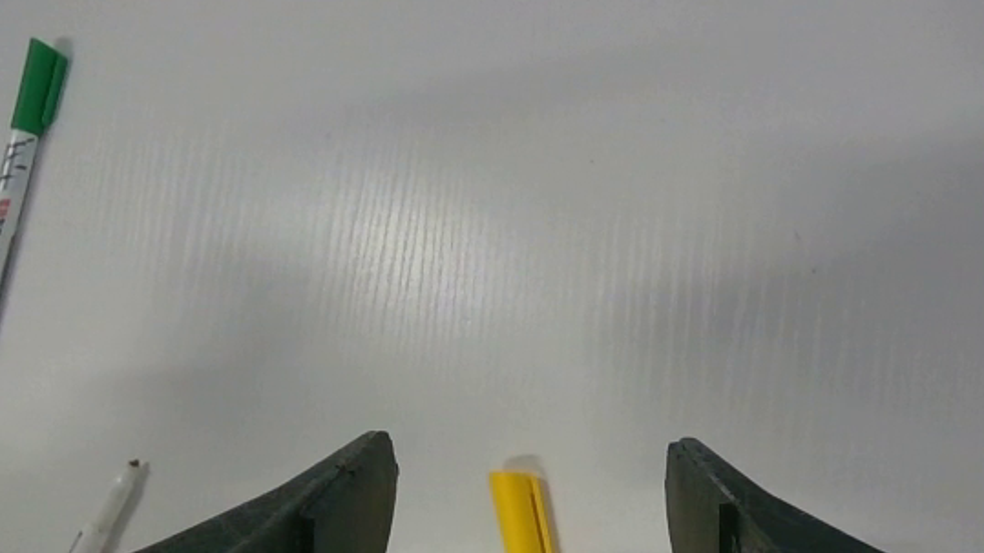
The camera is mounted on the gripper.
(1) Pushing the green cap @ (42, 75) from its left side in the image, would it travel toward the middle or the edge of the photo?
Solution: The middle.
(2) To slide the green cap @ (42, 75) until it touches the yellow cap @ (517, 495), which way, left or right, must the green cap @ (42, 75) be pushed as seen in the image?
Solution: Right.
